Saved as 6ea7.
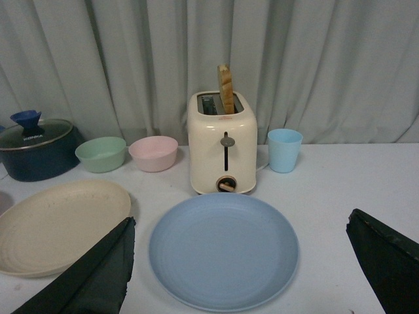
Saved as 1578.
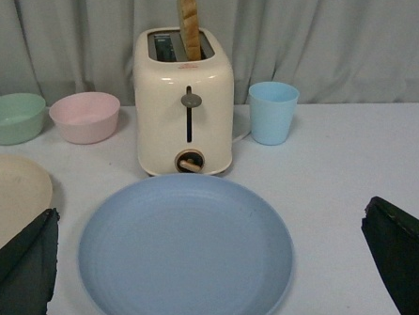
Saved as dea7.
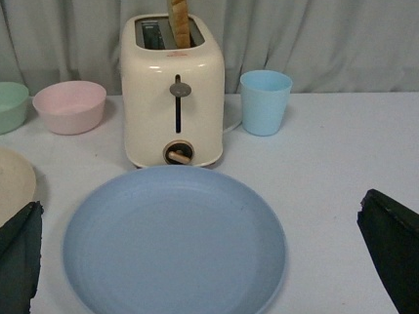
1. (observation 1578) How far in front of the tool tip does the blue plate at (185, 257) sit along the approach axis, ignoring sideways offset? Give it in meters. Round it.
about 0.21 m
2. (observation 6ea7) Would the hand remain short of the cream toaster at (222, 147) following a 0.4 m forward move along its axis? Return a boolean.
false
